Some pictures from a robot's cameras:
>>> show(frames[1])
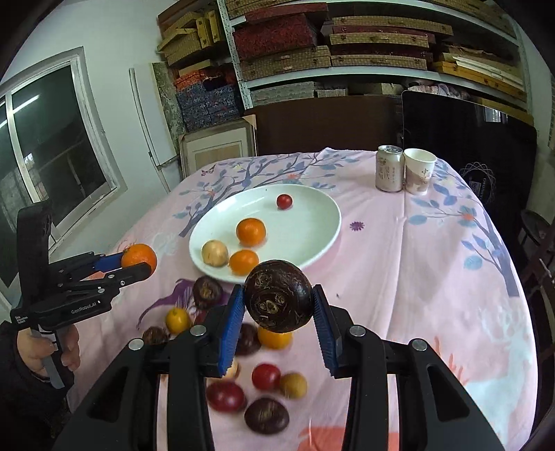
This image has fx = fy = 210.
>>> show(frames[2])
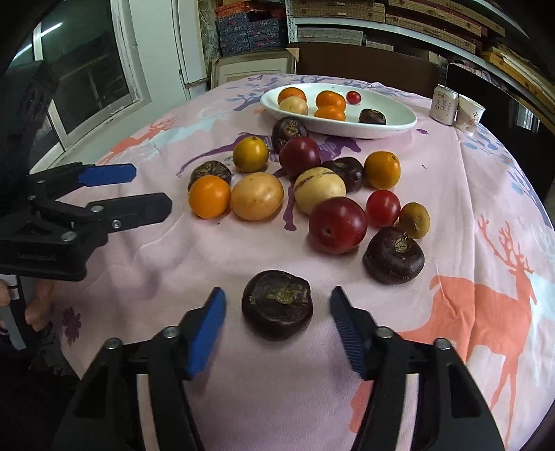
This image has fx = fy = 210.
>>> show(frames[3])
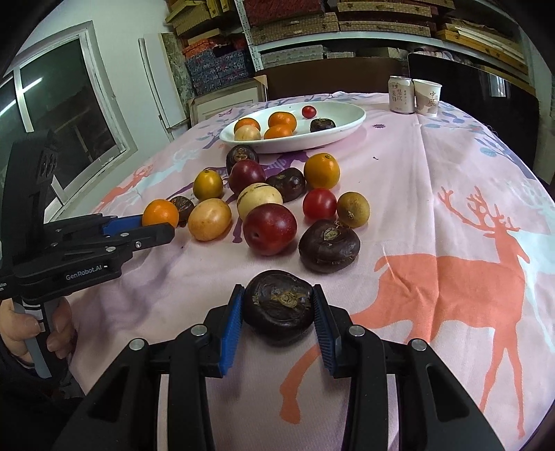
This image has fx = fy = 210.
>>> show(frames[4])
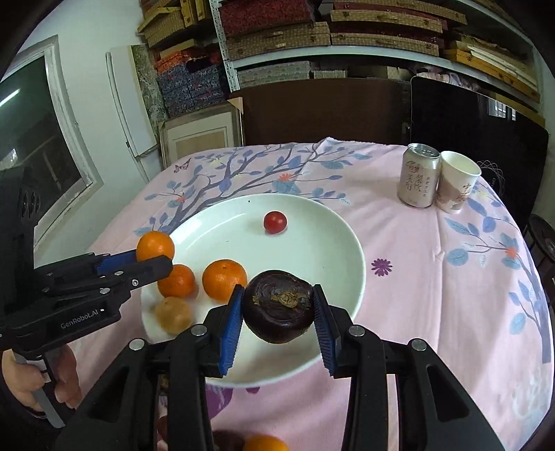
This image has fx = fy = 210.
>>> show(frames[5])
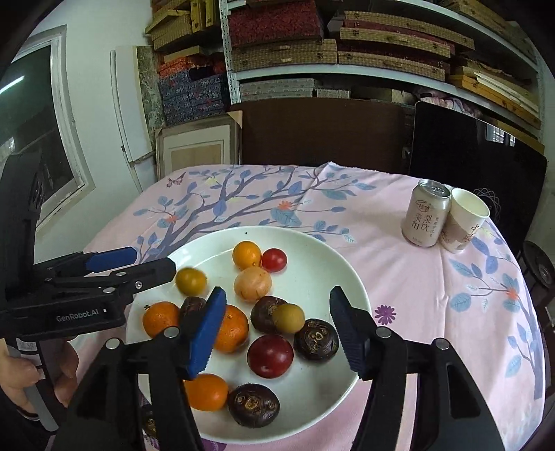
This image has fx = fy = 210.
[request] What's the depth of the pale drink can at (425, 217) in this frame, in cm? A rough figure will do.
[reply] approximately 25 cm
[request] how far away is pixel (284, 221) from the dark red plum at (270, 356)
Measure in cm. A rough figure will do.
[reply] approximately 24 cm
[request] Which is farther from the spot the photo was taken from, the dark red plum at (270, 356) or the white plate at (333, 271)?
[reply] the white plate
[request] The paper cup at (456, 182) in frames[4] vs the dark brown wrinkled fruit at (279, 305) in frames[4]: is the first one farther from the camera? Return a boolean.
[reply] true
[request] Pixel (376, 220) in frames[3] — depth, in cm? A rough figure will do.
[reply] approximately 17 cm
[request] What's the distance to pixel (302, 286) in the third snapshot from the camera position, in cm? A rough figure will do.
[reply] approximately 11 cm
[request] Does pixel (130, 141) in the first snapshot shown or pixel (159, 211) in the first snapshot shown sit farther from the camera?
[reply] pixel (130, 141) in the first snapshot shown
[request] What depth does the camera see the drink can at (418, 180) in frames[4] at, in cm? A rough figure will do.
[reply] approximately 26 cm
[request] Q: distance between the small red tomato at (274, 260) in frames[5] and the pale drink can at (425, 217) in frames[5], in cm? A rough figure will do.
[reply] approximately 22 cm
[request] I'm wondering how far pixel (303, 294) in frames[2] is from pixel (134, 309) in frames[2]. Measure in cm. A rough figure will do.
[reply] approximately 11 cm
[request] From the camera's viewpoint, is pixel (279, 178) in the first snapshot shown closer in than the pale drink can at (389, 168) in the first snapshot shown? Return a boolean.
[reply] false
